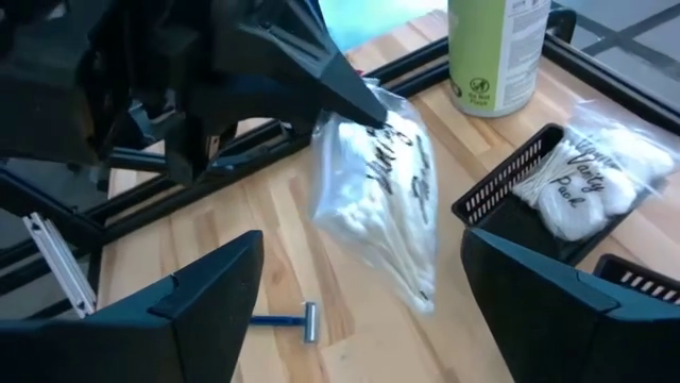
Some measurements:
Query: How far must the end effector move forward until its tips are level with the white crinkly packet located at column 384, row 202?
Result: 0.023 meters or so.
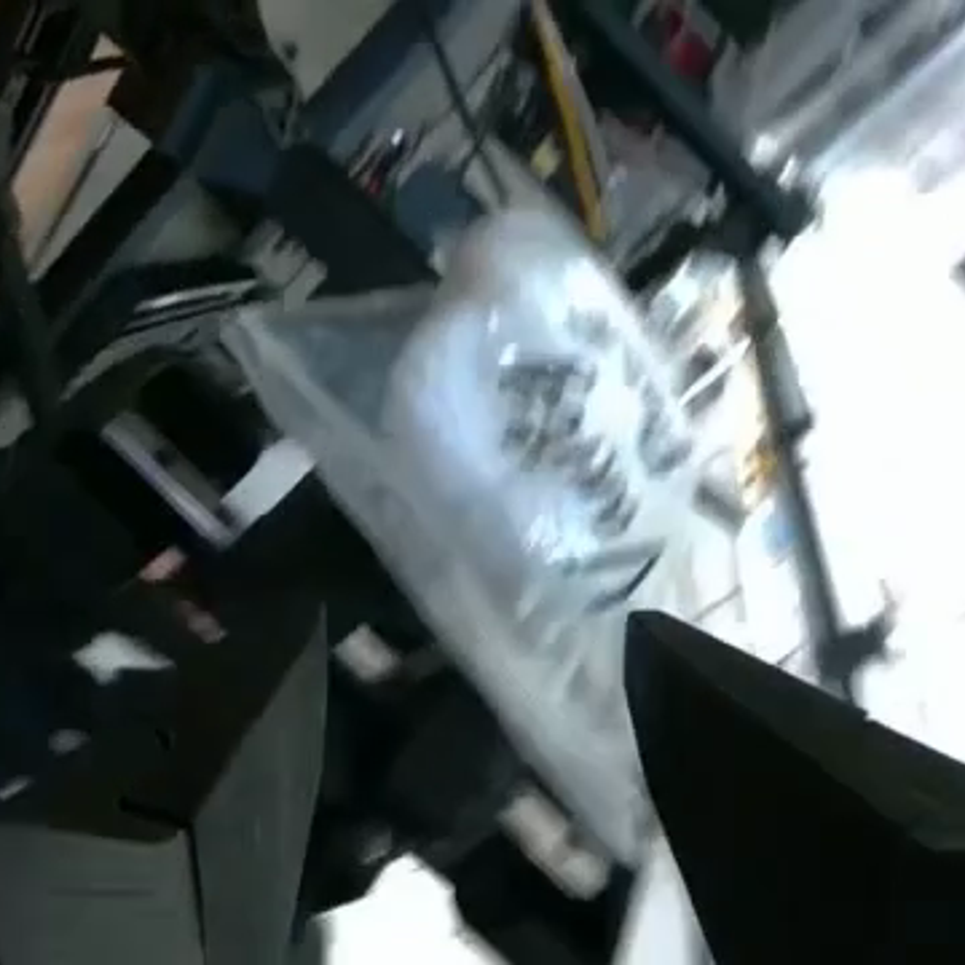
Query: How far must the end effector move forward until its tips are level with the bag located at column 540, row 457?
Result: 0.027 meters or so.
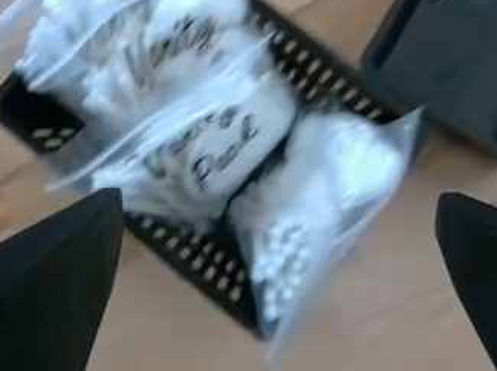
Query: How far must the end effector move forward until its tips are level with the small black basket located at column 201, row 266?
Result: 0.081 meters or so.
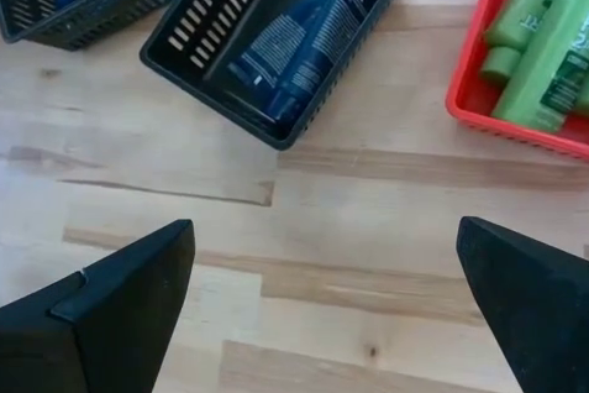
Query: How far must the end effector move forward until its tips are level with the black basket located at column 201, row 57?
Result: 0.191 meters or so.
